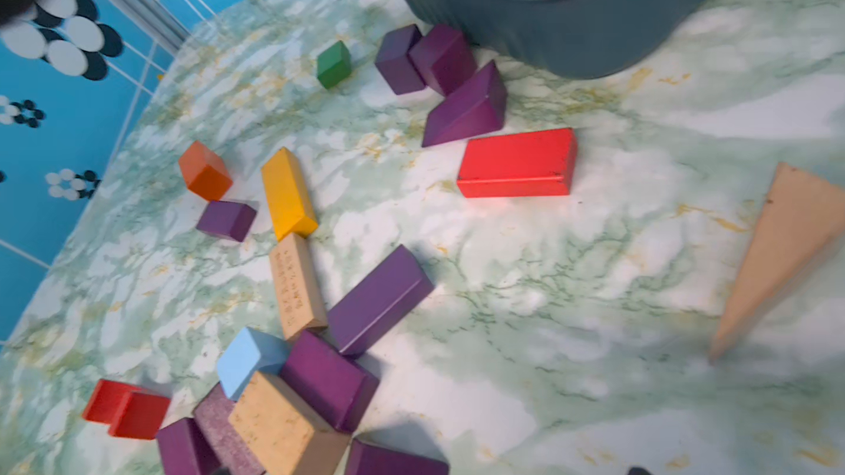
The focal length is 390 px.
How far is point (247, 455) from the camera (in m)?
0.22
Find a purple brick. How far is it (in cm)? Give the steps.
Pixel: (390, 292)
Endpoints: (334, 343), (419, 265)
Apparent size = √((419 - 334)² + (343 - 265)²) = 115 px
Actual size ≈ 6.2 cm
Depth = focal length × actual size / apparent size = 390 × 6.2 / 115 = 21.0 cm
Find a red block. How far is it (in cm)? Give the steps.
Pixel: (520, 164)
Endpoints: (461, 164), (574, 161)
Apparent size = √((574 - 461)² + (164 - 161)²) = 113 px
Actual size ≈ 6.0 cm
Depth = focal length × actual size / apparent size = 390 × 6.0 / 113 = 20.7 cm
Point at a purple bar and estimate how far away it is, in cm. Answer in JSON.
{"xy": [323, 378], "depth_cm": 21.1}
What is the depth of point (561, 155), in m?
0.20
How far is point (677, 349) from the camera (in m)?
0.15
